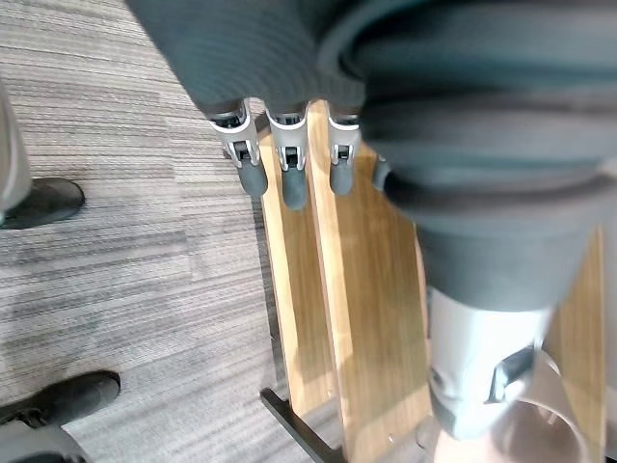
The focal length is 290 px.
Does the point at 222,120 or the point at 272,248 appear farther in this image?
the point at 272,248

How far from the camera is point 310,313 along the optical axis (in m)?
0.55

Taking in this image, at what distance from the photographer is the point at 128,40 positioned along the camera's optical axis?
1.566 feet

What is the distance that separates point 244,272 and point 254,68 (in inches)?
21.80

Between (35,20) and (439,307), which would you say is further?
(35,20)

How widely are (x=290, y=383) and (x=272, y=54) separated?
58.2cm

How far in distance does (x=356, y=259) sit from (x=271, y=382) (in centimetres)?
40.5

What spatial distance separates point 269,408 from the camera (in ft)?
1.94

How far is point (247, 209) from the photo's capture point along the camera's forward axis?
595mm

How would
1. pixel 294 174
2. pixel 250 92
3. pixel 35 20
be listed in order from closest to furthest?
1. pixel 250 92
2. pixel 294 174
3. pixel 35 20

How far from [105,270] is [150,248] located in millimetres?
73

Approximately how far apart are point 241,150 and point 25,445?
0.48 metres

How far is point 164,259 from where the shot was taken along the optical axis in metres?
0.51

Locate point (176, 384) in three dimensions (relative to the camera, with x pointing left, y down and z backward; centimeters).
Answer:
(25.8, 26.5, -52.5)

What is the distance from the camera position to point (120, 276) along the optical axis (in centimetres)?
47.6

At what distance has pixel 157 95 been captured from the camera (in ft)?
1.64

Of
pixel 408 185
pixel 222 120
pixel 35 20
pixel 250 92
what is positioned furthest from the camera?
pixel 35 20

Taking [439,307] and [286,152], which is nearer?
[439,307]

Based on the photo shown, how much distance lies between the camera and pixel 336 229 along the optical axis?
0.37 meters

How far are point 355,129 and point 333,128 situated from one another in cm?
1.1

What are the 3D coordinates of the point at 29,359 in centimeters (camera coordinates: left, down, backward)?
(42.4, 17.7, -41.6)

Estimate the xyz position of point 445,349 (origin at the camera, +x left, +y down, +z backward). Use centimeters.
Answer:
(-2.7, 2.4, -6.2)

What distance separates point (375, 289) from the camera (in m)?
0.41
